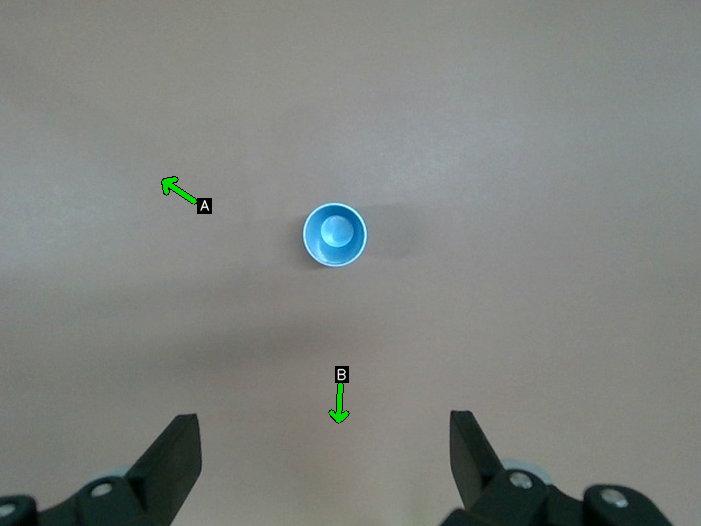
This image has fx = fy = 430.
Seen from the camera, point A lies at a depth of 62 centimetres.
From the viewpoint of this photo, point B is 67 centimetres away.
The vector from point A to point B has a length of 45 centimetres.
